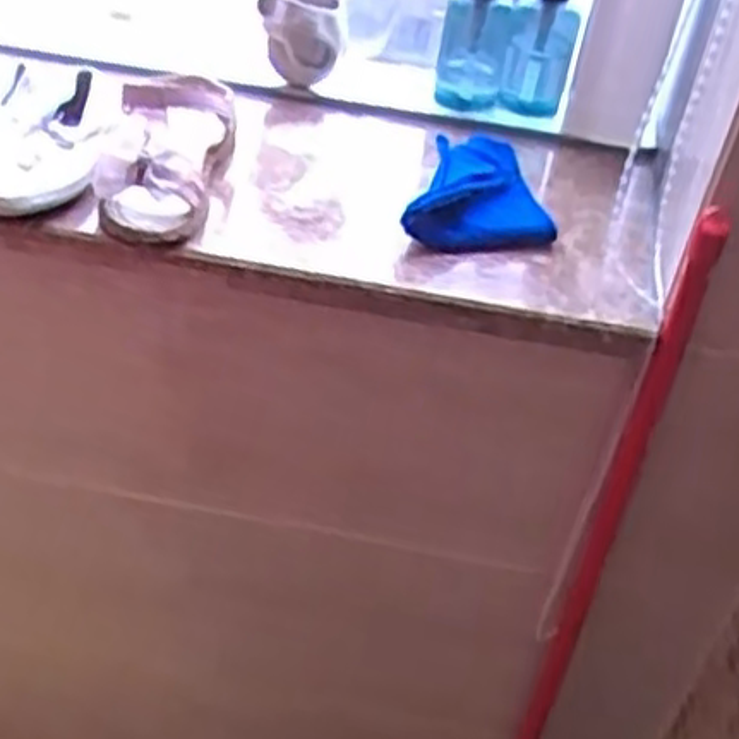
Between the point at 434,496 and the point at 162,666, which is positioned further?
the point at 162,666

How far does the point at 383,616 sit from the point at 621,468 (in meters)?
0.335

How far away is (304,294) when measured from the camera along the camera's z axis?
0.794 m

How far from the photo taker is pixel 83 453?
97.1 cm

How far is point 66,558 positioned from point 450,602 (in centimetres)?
42.2

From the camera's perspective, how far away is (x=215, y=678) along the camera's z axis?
1209 millimetres

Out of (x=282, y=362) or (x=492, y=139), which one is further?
(x=492, y=139)

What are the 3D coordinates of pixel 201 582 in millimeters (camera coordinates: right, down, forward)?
(-179, 226, 1115)

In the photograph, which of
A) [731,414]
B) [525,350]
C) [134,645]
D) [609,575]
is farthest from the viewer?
[134,645]

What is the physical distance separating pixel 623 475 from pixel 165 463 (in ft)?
1.344

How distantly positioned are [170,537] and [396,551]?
0.244 metres

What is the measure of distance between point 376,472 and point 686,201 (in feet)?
1.152

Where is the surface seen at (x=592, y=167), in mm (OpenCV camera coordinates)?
(195, -177, 920)

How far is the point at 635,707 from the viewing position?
3.648ft

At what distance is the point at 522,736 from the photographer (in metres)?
1.128

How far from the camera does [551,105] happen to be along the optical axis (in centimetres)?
95.4

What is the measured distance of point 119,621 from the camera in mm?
1182

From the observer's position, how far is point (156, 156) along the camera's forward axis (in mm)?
759

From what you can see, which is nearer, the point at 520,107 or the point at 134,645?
the point at 520,107

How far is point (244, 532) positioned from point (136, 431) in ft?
0.545

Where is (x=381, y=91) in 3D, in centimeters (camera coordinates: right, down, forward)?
(1.1, -26.5, 100.1)

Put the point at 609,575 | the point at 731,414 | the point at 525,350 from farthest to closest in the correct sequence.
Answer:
the point at 609,575
the point at 731,414
the point at 525,350

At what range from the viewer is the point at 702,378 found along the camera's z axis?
2.831ft
